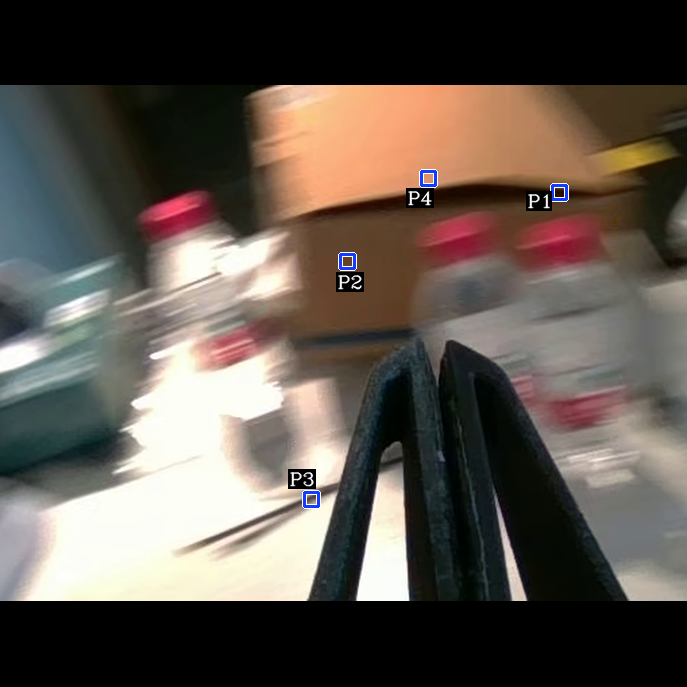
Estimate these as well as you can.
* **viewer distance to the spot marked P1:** 61.0 centimetres
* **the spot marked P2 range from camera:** 65.7 centimetres
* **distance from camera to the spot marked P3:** 65.9 centimetres
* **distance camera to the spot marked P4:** 63.7 centimetres
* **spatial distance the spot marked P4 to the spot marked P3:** 25.3 centimetres
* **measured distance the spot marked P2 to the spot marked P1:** 16.1 centimetres
